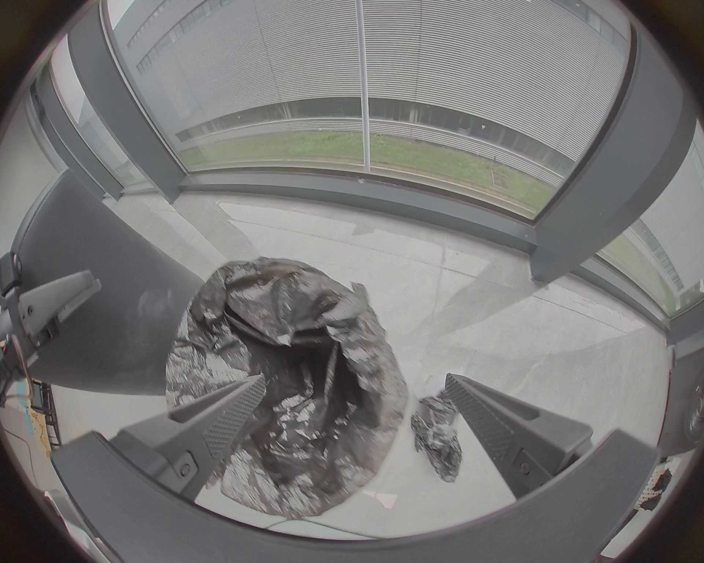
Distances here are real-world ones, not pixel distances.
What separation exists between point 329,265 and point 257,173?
1.466ft

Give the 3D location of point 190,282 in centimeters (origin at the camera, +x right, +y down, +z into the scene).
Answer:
(-34.0, -0.1, 33.0)

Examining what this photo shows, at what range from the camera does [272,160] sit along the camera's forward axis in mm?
530

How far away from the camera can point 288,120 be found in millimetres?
389

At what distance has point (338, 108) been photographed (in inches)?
13.32

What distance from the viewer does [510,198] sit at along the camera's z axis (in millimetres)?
379

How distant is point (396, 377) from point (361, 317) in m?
0.054

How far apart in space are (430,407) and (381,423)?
203 mm

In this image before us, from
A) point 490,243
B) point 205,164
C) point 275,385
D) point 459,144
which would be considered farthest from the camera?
point 205,164

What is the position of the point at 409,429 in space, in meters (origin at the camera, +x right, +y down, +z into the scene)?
(0.111, 0.277, 0.298)

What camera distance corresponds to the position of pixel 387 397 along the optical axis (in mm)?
124

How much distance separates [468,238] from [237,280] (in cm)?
51.9

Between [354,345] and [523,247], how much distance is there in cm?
54.8

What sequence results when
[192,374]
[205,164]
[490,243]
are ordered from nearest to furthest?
[192,374]
[490,243]
[205,164]

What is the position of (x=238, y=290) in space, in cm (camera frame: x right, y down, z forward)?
(-10.7, 0.8, 16.7)

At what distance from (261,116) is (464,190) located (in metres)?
0.580

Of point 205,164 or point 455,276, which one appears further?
point 205,164

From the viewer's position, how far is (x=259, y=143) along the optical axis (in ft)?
1.551

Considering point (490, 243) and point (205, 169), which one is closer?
point (490, 243)

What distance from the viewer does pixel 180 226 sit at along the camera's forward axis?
22.72 inches

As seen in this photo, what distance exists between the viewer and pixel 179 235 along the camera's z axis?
0.558 meters

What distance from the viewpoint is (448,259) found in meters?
0.430
